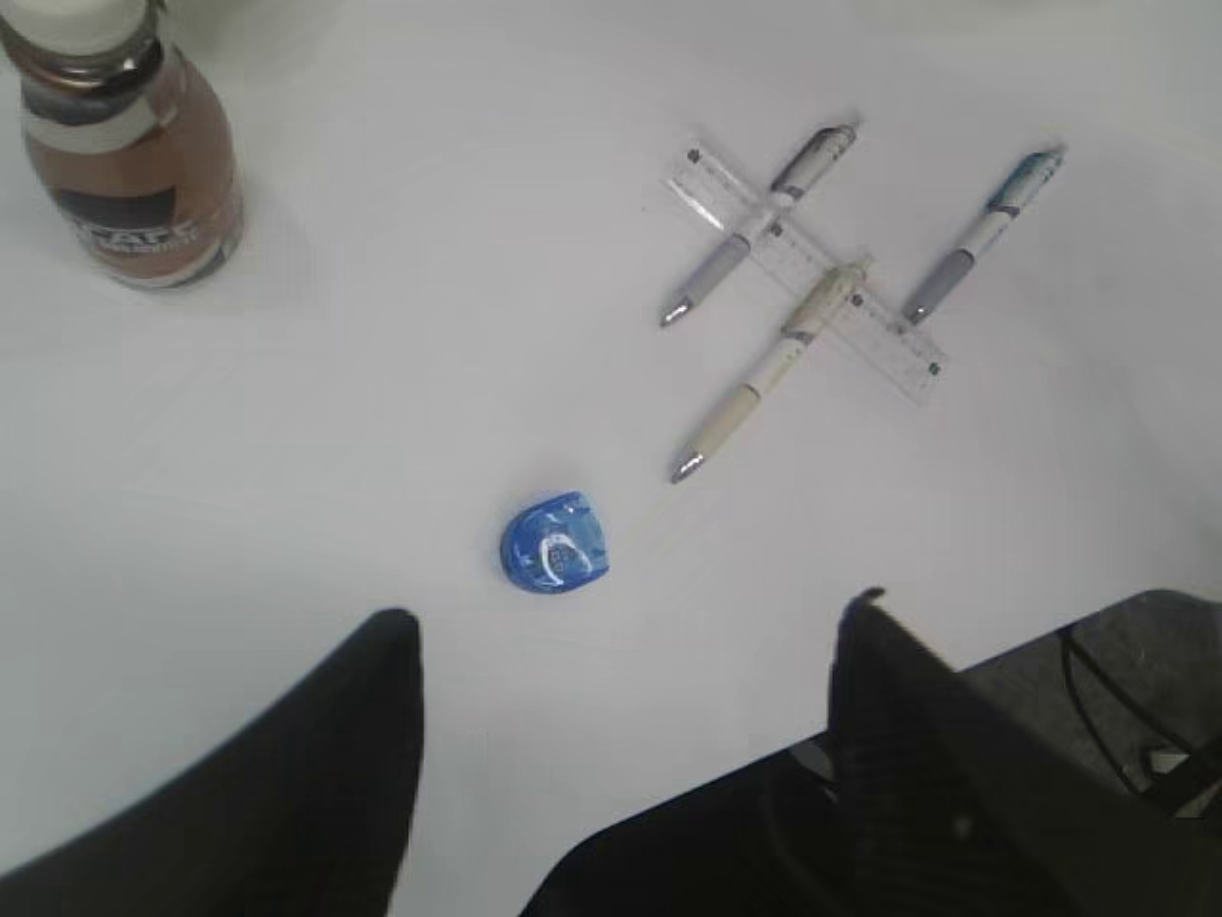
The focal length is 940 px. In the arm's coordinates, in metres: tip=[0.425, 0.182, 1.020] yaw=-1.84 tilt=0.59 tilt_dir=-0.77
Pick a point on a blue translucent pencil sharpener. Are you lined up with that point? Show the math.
Blue translucent pencil sharpener: at (554, 549)
Where the gripper would land: (414, 595)
Error right in the image ≈ 0.051 m
Error up in the image ≈ 0.018 m
Image right, in the arm's axes = (cos(yaw), sin(yaw)) = (cos(-1.84), sin(-1.84)) = (-0.266, -0.964)
Image up, in the arm's axes = (-sin(yaw), cos(yaw)) = (0.964, -0.266)
Move = error right × image right + error up × image up = 0.051 × (-0.266, -0.964) + 0.018 × (0.964, -0.266) = (0.004, -0.054) m
New position = tip + move = (0.425, 0.182) + (0.004, -0.054) = (0.429, 0.128) m
Distance to move = √(0.004² + (-0.054)²) = 0.054 m
Lined up (within 0.02 m)? 0.054 ≥ 0.02, so no
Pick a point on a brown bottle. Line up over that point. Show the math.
Brown bottle: at (128, 144)
Where the gripper would land: (414, 595)
Error right in the image ≈ -0.091 m
Error up in the image ≈ 0.123 m
Image right, in the arm's axes = (cos(yaw), sin(yaw)) = (cos(-1.84), sin(-1.84)) = (-0.266, -0.964)
Image up, in the arm's axes = (-sin(yaw), cos(yaw)) = (0.964, -0.266)
Move = error right × image right + error up × image up = -0.091 × (-0.266, -0.964) + 0.123 × (0.964, -0.266) = (0.143, 0.055) m
New position = tip + move = (0.425, 0.182) + (0.143, 0.055) = (0.568, 0.237) m
Distance to move = √(0.143² + 0.055²) = 0.153 m
Lined up to begin with (within 0.02 m)? 0.153 ≥ 0.02, so no
